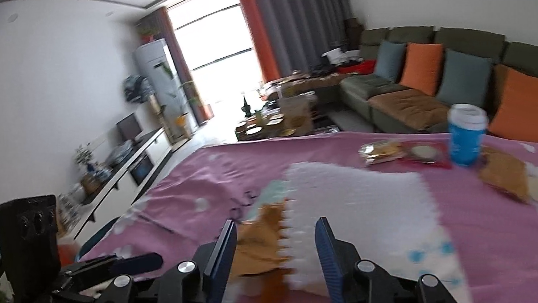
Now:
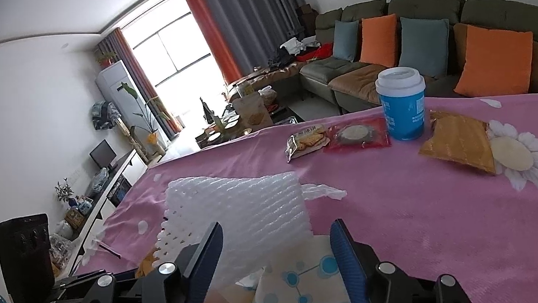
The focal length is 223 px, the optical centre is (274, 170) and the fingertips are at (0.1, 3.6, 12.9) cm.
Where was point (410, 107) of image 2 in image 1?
[473, 139]
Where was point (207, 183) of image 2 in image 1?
[339, 171]
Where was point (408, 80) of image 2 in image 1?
[476, 118]
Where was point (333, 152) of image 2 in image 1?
[407, 165]
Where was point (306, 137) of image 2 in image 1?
[383, 147]
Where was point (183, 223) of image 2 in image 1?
[315, 205]
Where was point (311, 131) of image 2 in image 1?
[387, 143]
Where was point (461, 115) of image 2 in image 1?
[506, 154]
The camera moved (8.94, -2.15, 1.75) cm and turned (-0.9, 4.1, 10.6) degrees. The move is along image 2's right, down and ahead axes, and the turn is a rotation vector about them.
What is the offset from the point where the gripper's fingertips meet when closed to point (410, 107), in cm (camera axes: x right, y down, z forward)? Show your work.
Same point in image 1: (473, 139)
Lens distortion: too large to triangulate
Depth ≈ 20.3 cm
Right of the camera ≈ 14.7 cm
Down from the camera ≈ -6.9 cm
Offset = (right, down, depth) - fingertips = (14.7, -6.9, 20.3) - (0.1, 3.6, 12.9) = (14.6, -10.5, 7.4) cm
If I closed now, would that point be between the fingertips? no
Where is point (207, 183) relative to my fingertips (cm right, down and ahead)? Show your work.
Same point in image 1: (339, 171)
Lens distortion: small
Without the rotation = (339, 171) rotated by (0.9, -4.1, -10.6) degrees = (321, 157)
Disparity in x = 321 - 207 = 114 px
Pixels from centre = 321 - 274 = 47 px
Depth = (focal length × move right - pixels from centre × move ahead) / disparity = (223 × 8.94 - 47 × 1.75) / 114 = (1993.62 - 82.25) / 114 = 1911.37 / 114 = 16.8 cm
Right of the camera ≈ -5.2 cm
Down from the camera ≈ 1.0 cm
Offset = (right, down, depth) - fingertips = (-5.2, 1.0, 16.8) - (0.1, 3.6, 12.9) = (-5.3, -2.6, 3.9) cm
If I closed now, would that point be between the fingertips? no
